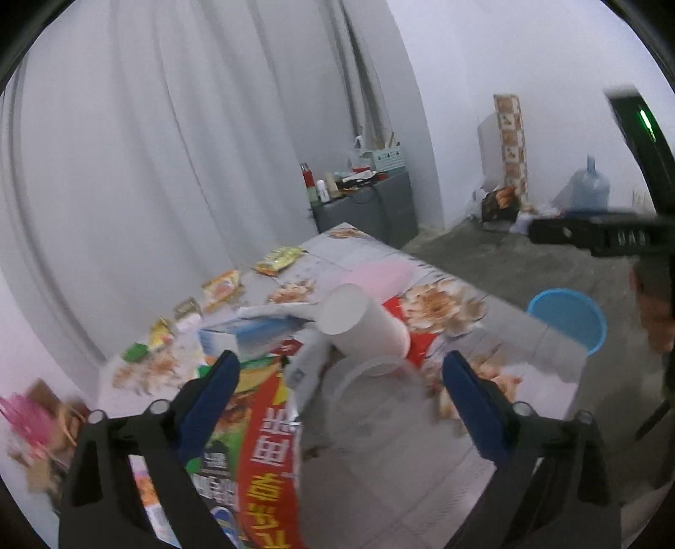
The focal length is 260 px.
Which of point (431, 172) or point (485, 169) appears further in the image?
point (485, 169)

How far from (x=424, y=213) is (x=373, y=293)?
1.28 m

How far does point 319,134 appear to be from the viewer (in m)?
1.23

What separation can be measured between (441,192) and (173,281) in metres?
1.45

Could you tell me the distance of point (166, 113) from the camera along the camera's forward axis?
2.281ft

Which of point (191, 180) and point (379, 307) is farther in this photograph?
point (191, 180)

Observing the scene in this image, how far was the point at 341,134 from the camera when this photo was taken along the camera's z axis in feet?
4.28

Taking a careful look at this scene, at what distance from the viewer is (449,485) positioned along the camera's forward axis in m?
0.15

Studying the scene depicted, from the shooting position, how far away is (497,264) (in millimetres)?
1066

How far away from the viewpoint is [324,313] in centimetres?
24.1

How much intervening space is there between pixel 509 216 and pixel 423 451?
140.1cm

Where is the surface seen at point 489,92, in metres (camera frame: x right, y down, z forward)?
(0.988, -1.256, 1.128)

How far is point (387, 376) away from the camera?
0.872 feet

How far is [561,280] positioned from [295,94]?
1540mm

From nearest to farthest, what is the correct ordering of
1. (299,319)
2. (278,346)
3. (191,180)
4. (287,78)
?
(278,346) < (299,319) < (191,180) < (287,78)

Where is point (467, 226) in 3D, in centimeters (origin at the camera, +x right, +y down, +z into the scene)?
(79.4, -35.9, 142.9)

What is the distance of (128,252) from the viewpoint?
0.79 meters
